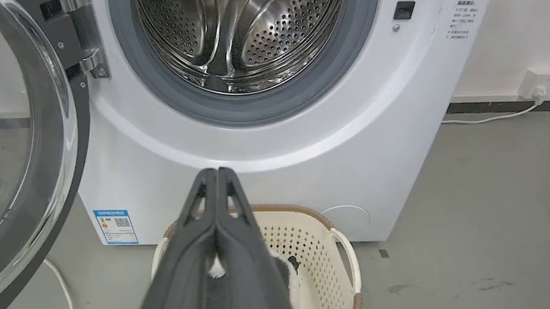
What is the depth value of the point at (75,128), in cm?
Approx. 27.5 centimeters
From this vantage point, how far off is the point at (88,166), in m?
Approx. 0.490 meters
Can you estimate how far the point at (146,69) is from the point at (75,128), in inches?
Approx. 7.0 inches
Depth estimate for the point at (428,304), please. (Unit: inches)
Approx. 24.6 inches
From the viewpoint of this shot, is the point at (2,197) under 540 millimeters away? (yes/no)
Yes
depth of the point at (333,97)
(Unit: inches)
Approx. 19.3 inches
